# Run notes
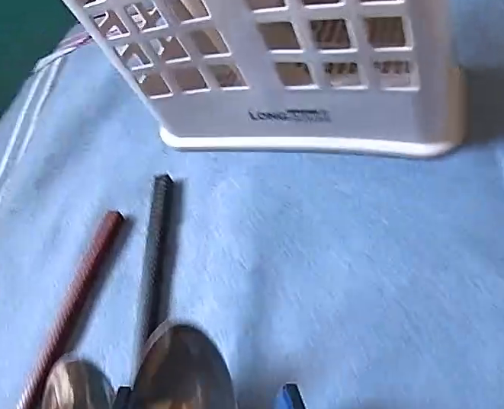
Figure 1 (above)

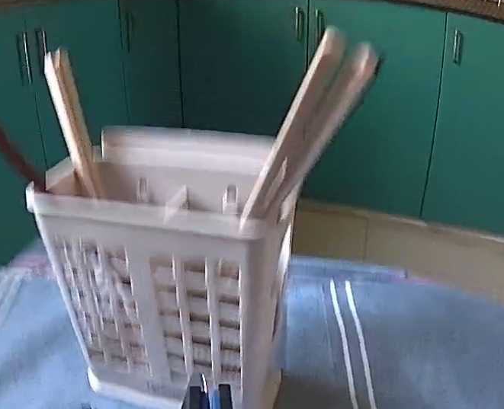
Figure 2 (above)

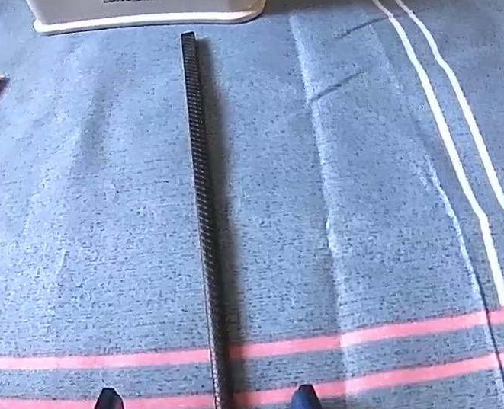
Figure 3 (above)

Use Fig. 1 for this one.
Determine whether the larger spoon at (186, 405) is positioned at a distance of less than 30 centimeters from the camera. Yes.
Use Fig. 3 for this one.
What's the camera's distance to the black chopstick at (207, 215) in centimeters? 16.4 centimeters, roughly.
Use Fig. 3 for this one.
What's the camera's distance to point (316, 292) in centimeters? Roughly 14.4 centimeters from the viewpoint.
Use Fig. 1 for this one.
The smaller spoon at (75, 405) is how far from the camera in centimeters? Close to 12.8 centimeters.
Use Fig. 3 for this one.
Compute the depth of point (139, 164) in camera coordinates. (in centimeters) It's 18.1 centimeters away.
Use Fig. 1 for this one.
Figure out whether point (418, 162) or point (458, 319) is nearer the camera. Point (458, 319).
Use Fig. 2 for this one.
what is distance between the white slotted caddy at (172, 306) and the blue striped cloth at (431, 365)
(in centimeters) 21.2 centimeters or so.
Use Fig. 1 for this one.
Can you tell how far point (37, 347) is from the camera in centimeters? Depth: 17.5 centimeters.
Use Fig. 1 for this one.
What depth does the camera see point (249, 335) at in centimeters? It's roughly 15.1 centimeters from the lens.
